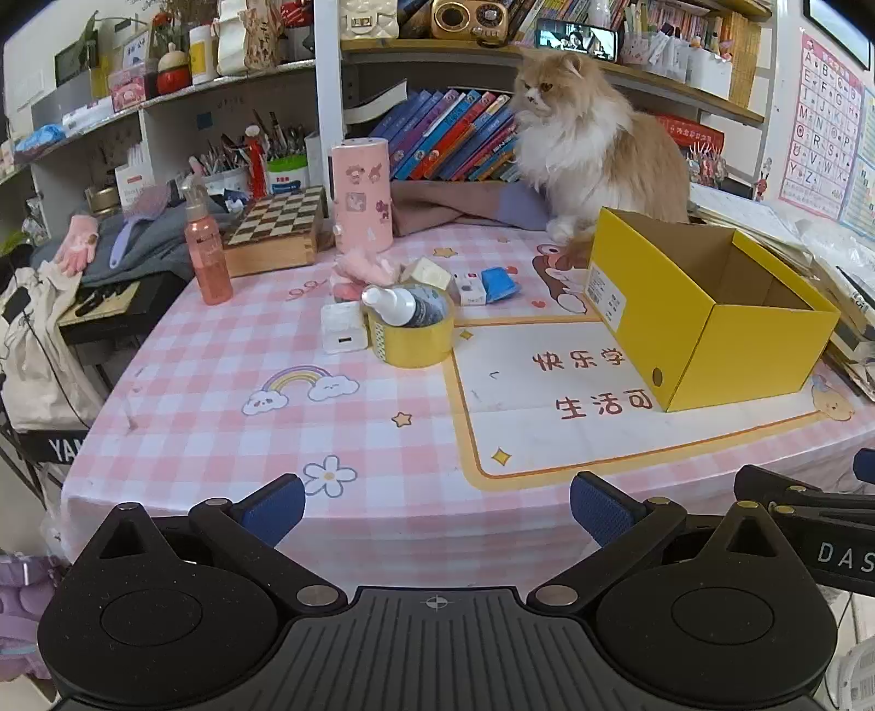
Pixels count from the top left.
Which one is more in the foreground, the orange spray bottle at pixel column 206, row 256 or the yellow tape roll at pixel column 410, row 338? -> the yellow tape roll
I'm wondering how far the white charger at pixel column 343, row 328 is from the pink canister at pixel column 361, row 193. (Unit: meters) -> 0.241 m
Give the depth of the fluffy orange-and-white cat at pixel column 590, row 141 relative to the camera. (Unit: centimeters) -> 48.3 cm
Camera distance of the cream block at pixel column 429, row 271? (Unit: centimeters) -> 42.5 cm
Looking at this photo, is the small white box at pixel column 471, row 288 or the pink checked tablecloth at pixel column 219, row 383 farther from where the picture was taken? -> the small white box
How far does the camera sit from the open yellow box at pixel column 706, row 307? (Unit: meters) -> 0.272 m
